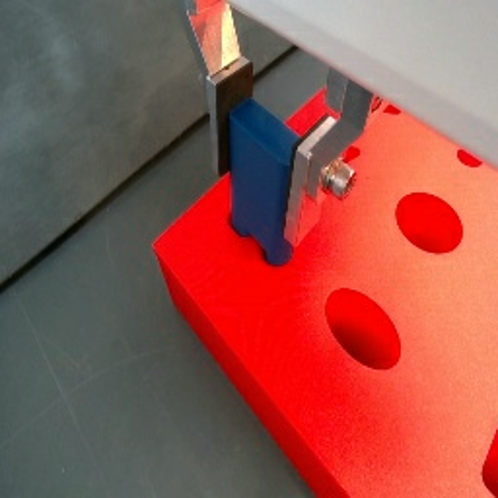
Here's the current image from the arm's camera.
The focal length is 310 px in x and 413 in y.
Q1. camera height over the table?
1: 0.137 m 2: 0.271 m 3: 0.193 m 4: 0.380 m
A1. 3

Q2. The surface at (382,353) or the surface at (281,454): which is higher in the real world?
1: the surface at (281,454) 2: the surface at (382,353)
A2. 2

